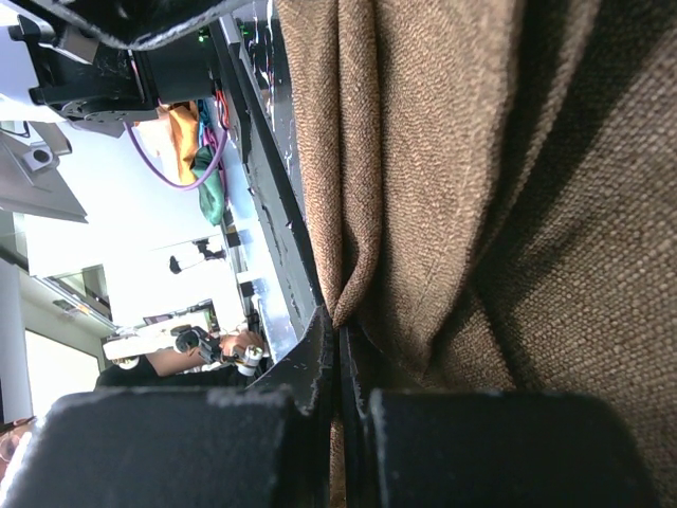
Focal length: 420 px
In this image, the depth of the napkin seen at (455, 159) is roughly 3.3 in.
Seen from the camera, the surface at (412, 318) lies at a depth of 4.6 in.
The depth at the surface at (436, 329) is 4.1 in.
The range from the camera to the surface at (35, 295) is 144.3 in.
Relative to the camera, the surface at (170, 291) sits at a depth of 102.3 in.
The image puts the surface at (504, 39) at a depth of 2.4 in.
